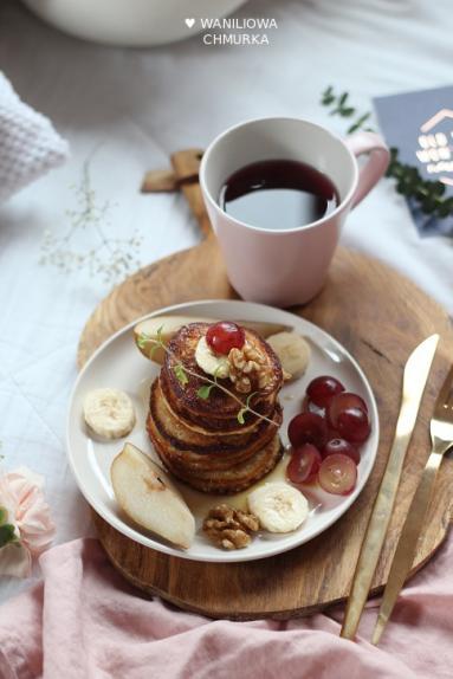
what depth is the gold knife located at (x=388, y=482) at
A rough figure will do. About 80 centimeters.
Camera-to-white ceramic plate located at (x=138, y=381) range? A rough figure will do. About 85 centimeters.
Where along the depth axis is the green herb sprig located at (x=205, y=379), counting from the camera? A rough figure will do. About 76 centimeters.
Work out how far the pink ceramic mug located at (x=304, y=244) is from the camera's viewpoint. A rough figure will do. About 84 centimeters.
